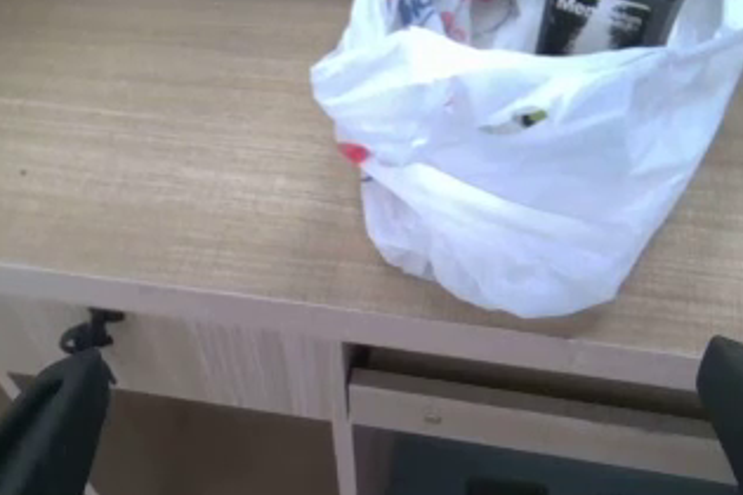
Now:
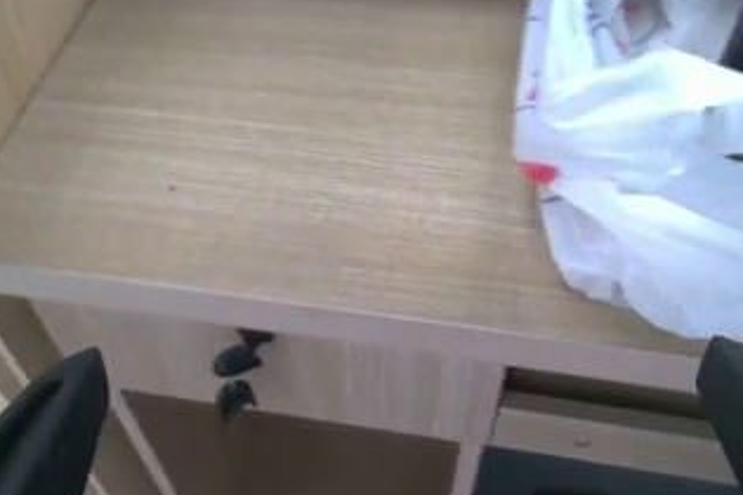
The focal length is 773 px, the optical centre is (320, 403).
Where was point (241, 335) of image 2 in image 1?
[91, 314]
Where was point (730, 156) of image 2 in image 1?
[484, 130]
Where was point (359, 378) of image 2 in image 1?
[211, 356]
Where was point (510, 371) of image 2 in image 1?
[351, 347]
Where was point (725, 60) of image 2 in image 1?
[540, 44]
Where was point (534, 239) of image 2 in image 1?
[357, 217]
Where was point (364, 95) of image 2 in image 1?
[219, 83]
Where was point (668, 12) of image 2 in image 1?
[518, 2]
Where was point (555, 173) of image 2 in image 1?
[365, 153]
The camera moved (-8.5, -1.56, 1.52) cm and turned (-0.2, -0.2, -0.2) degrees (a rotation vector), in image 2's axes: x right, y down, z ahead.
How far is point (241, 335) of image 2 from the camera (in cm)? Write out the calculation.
Same point in image 1: (91, 314)
Lens distortion: small
With the camera's turn undone = (91, 314) rotated by (0.2, 0.2, 0.2) degrees = (94, 311)
Shift in x = 94 - 241 = -147 px
Pixels from centre = 94 - 320 = -226 px
Depth = (focal length * move right - pixels from centre * move ahead) / shift = (773 * (-8.5) - (-226) * 1.52) / (-147) = (-6570.5 - (-343.52)) / (-147) = -6226.98 / (-147) = 42.4 cm
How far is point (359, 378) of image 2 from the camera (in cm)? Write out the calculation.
Same point in image 1: (211, 356)
Lens distortion: small
With the camera's turn undone = (211, 356) rotated by (0.2, 0.2, 0.2) degrees = (214, 353)
Shift in x = 214 - 359 = -145 px
Pixels from centre = 214 - 320 = -106 px
Depth = (focal length * move right - pixels from centre * move ahead) / shift = (773 * (-8.5) - (-106) * 1.52) / (-145) = (-6570.5 - (-161.12)) / (-145) = -6409.38 / (-145) = 44.2 cm
